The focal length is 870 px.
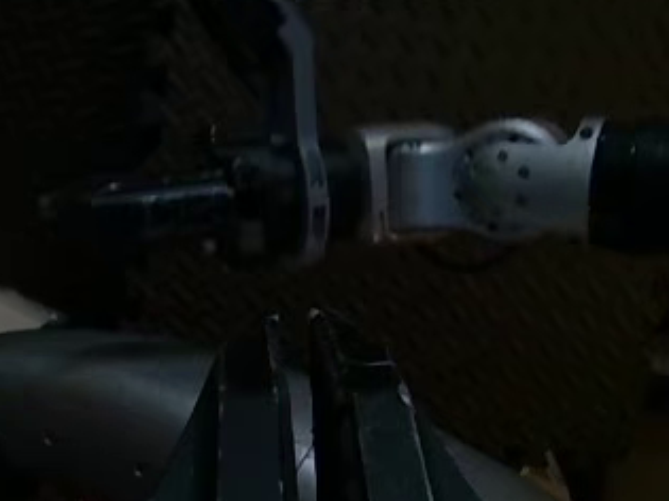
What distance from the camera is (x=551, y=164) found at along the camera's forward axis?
375 millimetres

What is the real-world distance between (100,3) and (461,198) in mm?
509

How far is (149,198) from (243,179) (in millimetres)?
46

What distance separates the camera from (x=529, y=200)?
15.07 inches

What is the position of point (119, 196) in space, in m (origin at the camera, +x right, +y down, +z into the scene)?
(-0.091, -0.023, 0.362)

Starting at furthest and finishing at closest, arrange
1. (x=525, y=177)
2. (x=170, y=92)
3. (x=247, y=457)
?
1. (x=170, y=92)
2. (x=525, y=177)
3. (x=247, y=457)

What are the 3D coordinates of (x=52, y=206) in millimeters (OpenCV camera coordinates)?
(-122, -19, 365)

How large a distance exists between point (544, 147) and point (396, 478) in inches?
12.49

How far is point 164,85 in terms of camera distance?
79.2 centimetres

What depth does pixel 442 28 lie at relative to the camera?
0.829 metres

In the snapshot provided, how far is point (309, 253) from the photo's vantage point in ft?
1.321

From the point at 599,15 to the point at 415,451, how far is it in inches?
33.83

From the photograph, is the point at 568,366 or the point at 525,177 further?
the point at 568,366

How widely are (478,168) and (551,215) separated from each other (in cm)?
3.7

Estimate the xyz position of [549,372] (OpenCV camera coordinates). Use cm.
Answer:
(22.1, 12.7, 93.8)

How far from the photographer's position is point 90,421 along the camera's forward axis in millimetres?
370

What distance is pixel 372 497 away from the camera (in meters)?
0.077

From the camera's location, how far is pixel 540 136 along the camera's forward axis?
38.1cm

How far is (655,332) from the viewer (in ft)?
3.189

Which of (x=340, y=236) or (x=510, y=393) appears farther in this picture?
(x=510, y=393)

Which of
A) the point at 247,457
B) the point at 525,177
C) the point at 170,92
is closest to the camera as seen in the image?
the point at 247,457

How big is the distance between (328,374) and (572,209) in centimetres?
30.0
